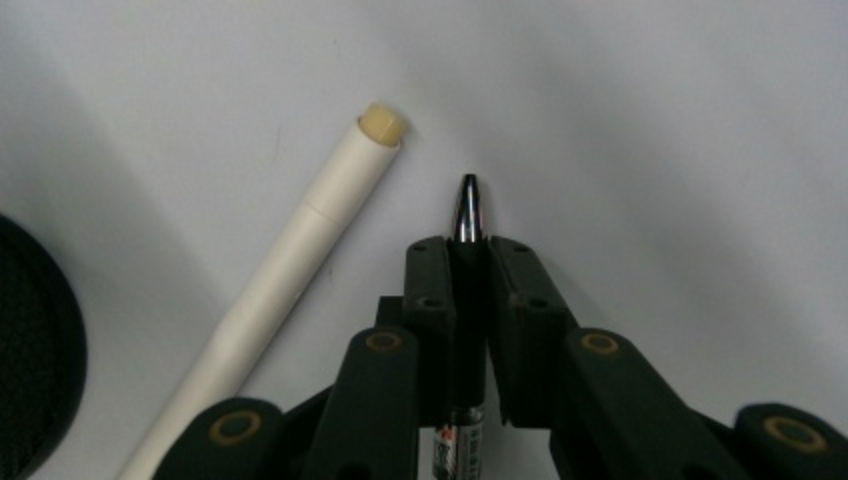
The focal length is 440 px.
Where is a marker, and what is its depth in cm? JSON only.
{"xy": [357, 165], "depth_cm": 10.2}
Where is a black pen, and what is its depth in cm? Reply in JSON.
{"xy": [457, 445], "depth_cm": 9.1}
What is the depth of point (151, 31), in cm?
11.4
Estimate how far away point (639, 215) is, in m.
0.111
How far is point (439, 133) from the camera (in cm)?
11.2
